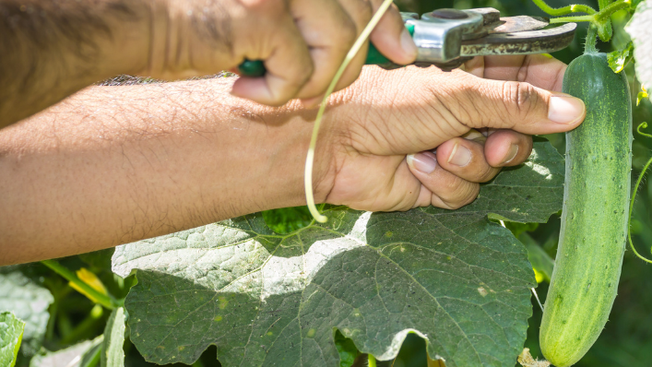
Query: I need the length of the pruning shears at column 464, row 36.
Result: 6.8 inches.
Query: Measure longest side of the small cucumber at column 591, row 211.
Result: 6.5 inches.
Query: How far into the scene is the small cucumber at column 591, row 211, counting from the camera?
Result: 17.5 inches.
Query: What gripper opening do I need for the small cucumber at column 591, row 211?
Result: 1.4 inches.
